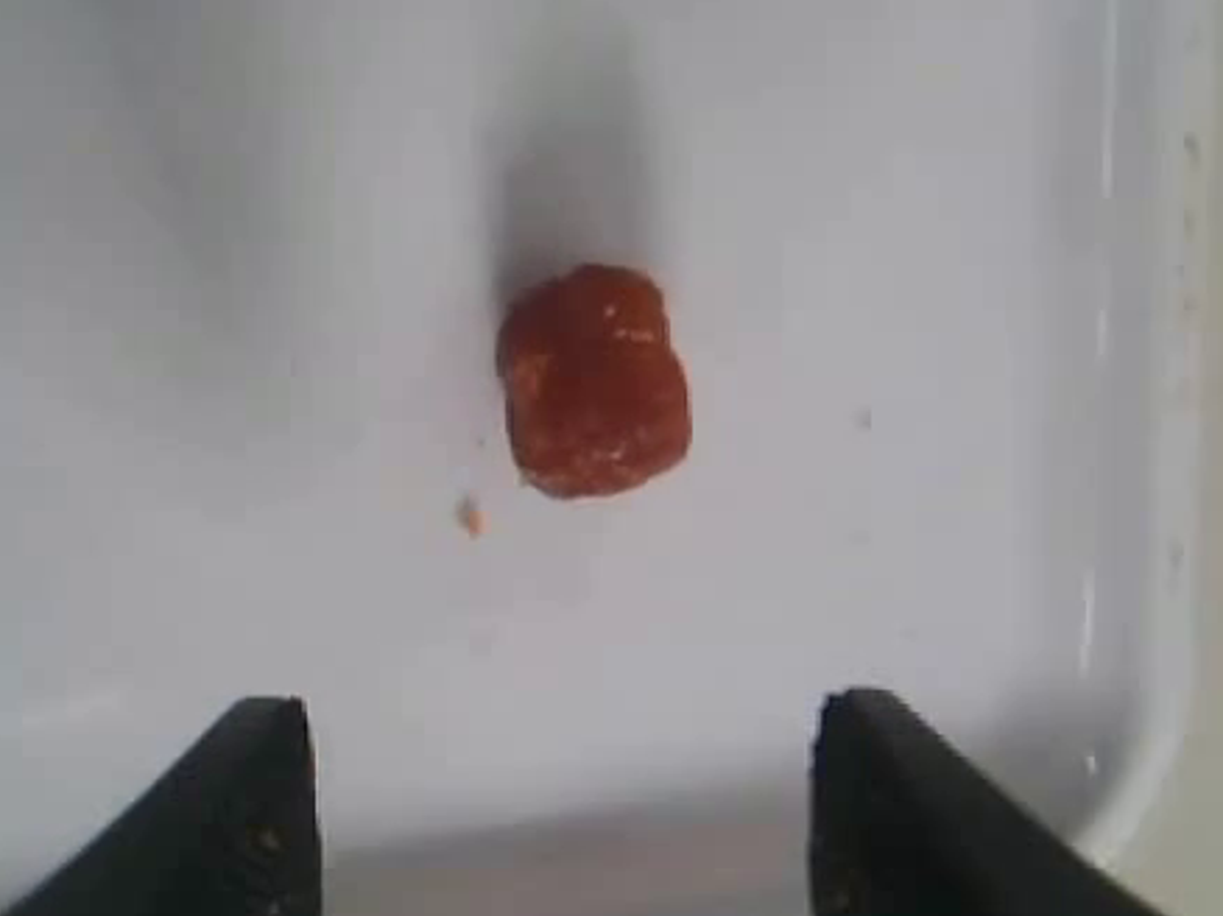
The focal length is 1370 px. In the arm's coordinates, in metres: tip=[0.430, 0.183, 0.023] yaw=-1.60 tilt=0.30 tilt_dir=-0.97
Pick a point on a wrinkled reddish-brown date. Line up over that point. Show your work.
Wrinkled reddish-brown date: pixel (587, 361)
Going straight down, the gripper lands at: (475, 639)
Offset right in the picture ≈ 0.008 m
Offset up in the picture ≈ 0.034 m
Picture right, in the arm's axes = (cos(yaw), sin(yaw)) = (cos(-1.60), sin(-1.60)) = (-0.029, -1.000)
Picture up, in the arm's axes = (-sin(yaw), cos(yaw)) = (1.000, -0.029)
Move = offset right × picture right + offset up × picture up = 0.008 × (-0.029, -1.000) + 0.034 × (1.000, -0.029) = (0.034, -0.009) m
Target = tip + move = (0.430, 0.183) + (0.034, -0.009) = (0.464, 0.174) m
Length of the move = √(0.034² + (-0.009)²) = 0.035 m
Lined up before the move (within 0.02 m)? 0.035 ≥ 0.02, so no
